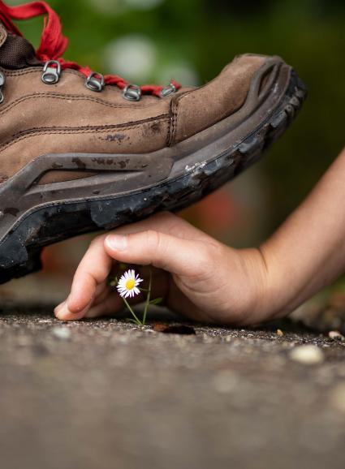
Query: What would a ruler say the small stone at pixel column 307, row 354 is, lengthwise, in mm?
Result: 20 millimetres.
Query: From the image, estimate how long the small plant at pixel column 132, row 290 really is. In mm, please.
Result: About 40 millimetres.
